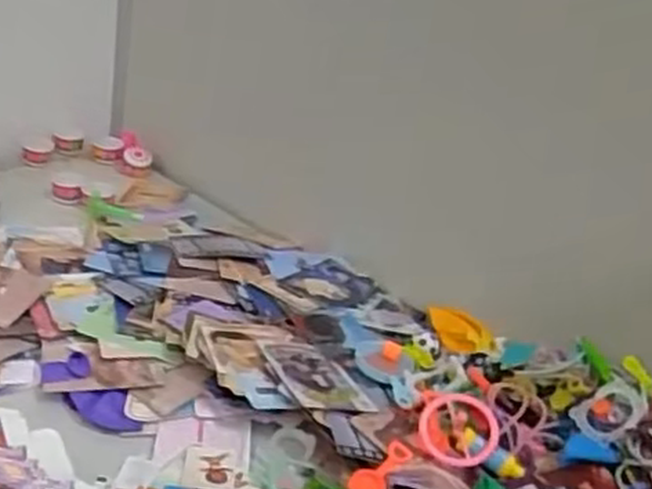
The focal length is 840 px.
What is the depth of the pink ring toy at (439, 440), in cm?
56.3
